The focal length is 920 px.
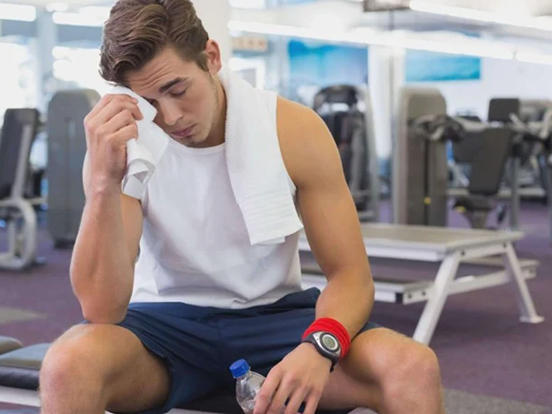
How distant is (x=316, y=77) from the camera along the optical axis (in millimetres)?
14853

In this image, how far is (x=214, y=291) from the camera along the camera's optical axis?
172 cm

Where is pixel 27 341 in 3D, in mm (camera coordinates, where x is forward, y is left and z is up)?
(3755, 1024, -555)

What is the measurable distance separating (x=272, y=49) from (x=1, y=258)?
856 centimetres

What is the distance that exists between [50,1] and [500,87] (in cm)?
1057

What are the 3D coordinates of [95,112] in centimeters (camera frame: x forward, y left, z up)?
(152, 30, 16)

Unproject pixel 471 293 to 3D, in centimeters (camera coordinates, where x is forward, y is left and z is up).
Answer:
(493, -104, -46)

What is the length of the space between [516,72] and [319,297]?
18.3 meters

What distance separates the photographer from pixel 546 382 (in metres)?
3.09

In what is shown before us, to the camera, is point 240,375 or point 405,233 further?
point 405,233

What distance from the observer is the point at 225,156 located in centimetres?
171

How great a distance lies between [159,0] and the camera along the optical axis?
1570 mm

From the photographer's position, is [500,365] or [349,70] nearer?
[500,365]

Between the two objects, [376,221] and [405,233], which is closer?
[405,233]

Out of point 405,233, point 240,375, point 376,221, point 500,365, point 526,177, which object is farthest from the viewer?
point 526,177

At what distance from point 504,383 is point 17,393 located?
1.76 metres

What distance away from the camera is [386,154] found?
44.2 ft

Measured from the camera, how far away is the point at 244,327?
1664 millimetres

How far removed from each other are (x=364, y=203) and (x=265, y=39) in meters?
6.10

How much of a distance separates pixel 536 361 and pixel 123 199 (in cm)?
221

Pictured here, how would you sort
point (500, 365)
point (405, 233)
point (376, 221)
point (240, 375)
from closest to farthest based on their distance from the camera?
point (240, 375)
point (500, 365)
point (405, 233)
point (376, 221)

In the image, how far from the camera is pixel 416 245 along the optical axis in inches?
142

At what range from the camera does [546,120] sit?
728cm
